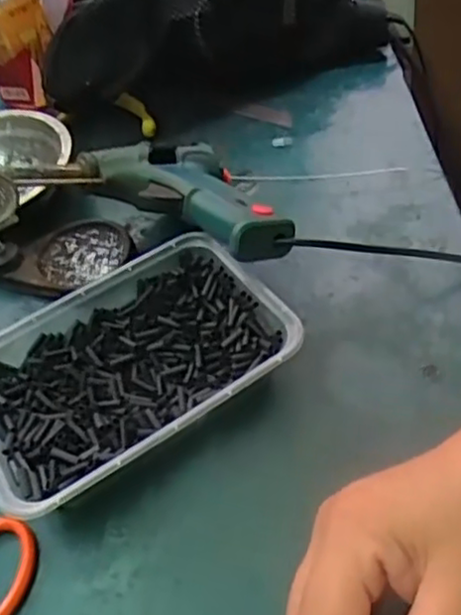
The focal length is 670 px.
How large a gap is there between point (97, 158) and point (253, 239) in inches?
4.97

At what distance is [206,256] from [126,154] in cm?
9.0

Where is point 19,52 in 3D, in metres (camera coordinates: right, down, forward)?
(-0.170, -0.206, 0.537)

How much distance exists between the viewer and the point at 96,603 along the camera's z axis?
314mm

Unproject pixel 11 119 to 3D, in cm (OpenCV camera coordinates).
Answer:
(-16.8, -14.4, 51.5)

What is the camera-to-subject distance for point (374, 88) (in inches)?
20.96

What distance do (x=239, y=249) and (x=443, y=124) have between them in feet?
1.95

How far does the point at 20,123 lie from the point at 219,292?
241 mm

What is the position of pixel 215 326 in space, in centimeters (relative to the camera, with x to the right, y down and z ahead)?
(-0.8, 1.0, 37.8)

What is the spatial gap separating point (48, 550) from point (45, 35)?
1.339 feet

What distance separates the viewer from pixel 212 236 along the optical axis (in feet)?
1.30

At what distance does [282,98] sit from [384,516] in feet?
1.27

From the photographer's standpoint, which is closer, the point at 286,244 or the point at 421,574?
the point at 421,574

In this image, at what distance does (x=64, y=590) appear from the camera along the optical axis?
32.0 centimetres

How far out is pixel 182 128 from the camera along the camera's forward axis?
551mm

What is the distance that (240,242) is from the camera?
37.1 cm

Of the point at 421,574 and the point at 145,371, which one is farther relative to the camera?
the point at 145,371

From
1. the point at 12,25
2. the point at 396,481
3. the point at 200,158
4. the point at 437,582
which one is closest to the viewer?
the point at 437,582

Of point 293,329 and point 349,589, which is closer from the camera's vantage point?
point 349,589

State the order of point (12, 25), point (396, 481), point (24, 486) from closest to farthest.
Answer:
point (396, 481) → point (24, 486) → point (12, 25)

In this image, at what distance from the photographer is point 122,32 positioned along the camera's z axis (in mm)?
487

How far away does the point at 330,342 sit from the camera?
38.5cm

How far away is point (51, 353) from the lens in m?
0.38
